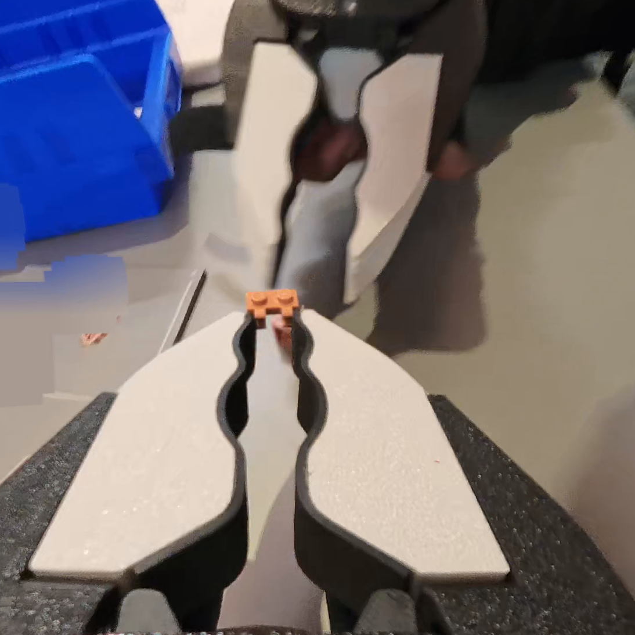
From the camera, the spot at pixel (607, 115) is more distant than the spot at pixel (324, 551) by 26.1 centimetres.
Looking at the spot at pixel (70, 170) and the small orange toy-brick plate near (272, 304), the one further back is the spot at pixel (70, 170).
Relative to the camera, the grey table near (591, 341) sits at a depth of 21.4 centimetres.
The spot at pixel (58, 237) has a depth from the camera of 31.5 centimetres.
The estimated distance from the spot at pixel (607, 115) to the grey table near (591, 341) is 19.0 centimetres.
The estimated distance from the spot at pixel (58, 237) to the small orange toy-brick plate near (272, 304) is 24.6 centimetres.
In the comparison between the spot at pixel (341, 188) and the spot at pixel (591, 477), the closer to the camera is the spot at pixel (591, 477).
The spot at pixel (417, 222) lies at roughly 28.2 centimetres from the camera.
